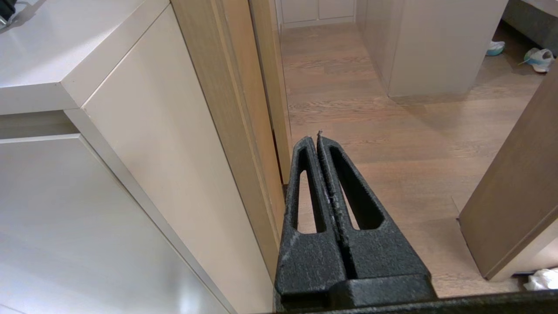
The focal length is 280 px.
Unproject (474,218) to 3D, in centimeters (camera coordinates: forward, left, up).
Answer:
(86.4, -60.4, -18.7)

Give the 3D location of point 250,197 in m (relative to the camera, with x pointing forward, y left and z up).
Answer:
(0.430, 0.047, -0.060)

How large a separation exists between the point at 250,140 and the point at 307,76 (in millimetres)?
1420

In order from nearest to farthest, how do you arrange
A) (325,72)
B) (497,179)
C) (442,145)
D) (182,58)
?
1. (182,58)
2. (497,179)
3. (442,145)
4. (325,72)

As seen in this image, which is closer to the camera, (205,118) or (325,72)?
(205,118)

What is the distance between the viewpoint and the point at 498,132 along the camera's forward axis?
1257 millimetres

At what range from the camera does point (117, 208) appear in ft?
0.712

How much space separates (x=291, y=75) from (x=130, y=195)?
158.8 cm

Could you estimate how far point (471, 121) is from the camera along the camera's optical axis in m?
1.314

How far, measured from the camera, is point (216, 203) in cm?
33.6

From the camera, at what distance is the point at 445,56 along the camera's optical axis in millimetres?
1227

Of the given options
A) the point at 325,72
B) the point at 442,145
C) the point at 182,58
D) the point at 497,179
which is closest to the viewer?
the point at 182,58

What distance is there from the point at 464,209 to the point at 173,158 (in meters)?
0.995

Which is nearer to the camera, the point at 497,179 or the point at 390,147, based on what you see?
the point at 497,179

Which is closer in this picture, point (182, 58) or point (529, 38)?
point (182, 58)

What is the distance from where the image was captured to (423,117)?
135.6cm

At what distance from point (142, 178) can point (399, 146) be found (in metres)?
1.228

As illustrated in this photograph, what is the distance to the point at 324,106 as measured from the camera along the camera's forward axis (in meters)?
1.472

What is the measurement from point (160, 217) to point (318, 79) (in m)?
1.535

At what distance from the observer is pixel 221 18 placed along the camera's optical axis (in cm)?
24.2

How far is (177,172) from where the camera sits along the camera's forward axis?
244 mm

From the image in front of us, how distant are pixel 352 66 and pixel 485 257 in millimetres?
1223

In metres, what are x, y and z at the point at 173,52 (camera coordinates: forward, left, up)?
(0.241, 0.092, 0.092)
